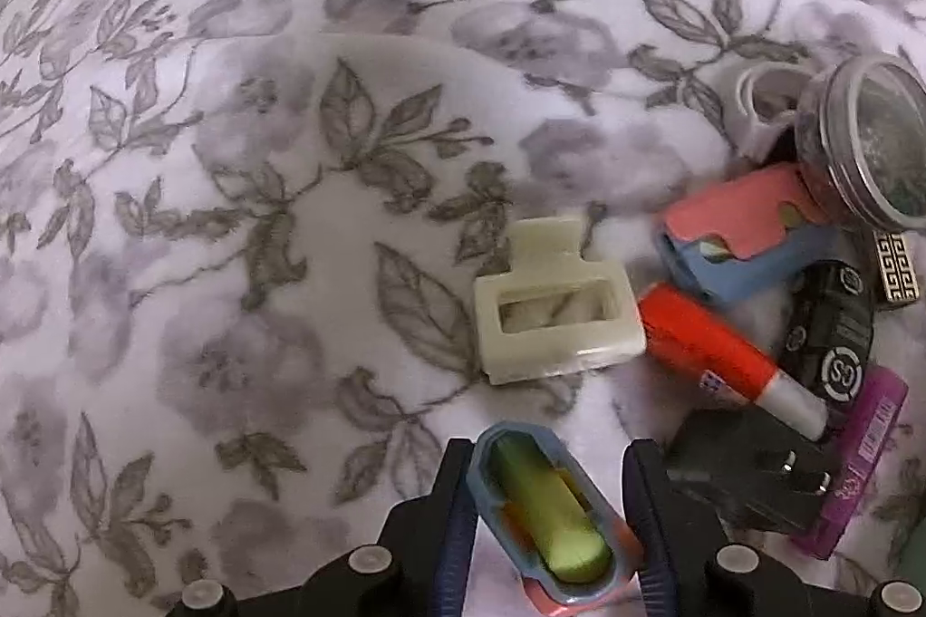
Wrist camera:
Looking at the red marker, how wide is it? Roughly is fine.
19 millimetres
